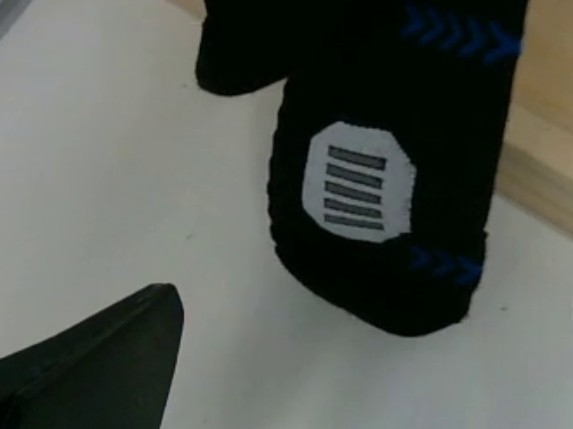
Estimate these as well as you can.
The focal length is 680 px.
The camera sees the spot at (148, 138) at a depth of 12.5 inches.
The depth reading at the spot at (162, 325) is 5.6 inches.
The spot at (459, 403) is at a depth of 10.4 inches.
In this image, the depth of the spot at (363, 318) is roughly 10.9 inches.
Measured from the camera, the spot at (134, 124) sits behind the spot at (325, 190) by 2.6 inches.
